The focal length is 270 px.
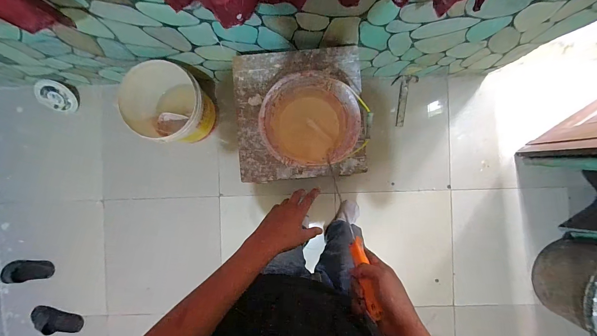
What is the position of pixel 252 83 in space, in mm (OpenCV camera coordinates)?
(-160, -295, 940)

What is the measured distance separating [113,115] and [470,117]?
1.870m

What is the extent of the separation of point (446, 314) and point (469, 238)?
0.427 meters

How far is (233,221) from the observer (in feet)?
4.731

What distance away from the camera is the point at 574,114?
4.277 ft

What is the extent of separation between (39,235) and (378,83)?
197.4 cm

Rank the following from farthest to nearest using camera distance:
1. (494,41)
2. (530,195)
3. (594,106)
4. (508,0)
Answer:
(530,195), (594,106), (494,41), (508,0)

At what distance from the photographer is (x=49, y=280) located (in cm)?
142.7

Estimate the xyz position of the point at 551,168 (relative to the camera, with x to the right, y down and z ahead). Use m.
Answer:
(1.242, 0.004, 1.311)

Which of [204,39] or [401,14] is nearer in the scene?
[401,14]

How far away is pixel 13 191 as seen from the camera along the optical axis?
1.437m

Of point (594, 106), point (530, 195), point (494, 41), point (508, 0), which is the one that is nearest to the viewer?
point (508, 0)

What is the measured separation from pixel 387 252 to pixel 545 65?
122.3 cm

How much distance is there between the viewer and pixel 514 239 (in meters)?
1.416

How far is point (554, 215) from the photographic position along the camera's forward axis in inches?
54.08

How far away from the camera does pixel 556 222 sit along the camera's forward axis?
1372 millimetres

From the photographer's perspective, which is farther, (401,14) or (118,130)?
(118,130)

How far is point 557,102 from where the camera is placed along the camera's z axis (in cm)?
135.6

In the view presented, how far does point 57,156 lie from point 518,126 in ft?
7.971

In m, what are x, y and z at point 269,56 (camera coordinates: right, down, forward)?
(-0.099, -0.382, 0.921)

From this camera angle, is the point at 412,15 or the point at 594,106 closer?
the point at 412,15

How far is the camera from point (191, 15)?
79.9 centimetres

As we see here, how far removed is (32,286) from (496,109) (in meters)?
2.568
